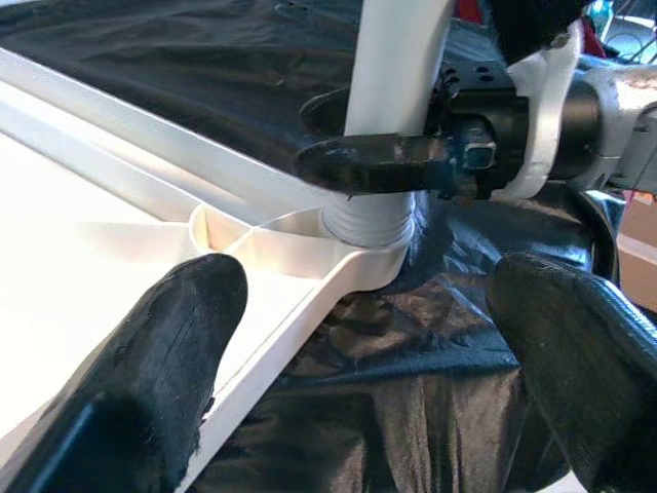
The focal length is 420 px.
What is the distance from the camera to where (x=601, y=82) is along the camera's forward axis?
0.183 meters

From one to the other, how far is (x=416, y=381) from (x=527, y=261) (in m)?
0.105

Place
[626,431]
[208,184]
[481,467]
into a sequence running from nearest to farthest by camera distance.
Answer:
1. [626,431]
2. [481,467]
3. [208,184]

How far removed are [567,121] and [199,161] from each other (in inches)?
7.62

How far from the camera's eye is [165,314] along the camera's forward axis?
6.8cm

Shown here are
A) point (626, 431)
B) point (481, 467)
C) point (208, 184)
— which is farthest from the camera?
point (208, 184)

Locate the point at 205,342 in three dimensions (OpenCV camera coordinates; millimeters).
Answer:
(-23, 18, 78)

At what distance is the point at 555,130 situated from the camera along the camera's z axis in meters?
0.166

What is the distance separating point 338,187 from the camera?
0.171m

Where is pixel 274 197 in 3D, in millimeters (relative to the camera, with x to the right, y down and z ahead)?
(-31, -27, 231)

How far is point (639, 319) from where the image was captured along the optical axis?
0.065 m

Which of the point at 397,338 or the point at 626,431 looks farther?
the point at 397,338

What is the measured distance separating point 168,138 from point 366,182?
0.154 meters

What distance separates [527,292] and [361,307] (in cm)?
12.1

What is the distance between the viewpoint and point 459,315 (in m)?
0.205

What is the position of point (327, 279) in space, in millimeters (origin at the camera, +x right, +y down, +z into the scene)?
(-1, 14, 183)

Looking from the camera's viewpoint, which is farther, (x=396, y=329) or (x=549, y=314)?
(x=396, y=329)

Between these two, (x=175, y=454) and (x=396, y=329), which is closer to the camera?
(x=175, y=454)

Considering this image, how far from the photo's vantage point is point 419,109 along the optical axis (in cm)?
17.4

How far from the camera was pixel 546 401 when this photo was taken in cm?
7.8

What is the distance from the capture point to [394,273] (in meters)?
0.217

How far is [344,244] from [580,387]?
0.141m

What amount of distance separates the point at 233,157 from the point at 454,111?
0.125 m
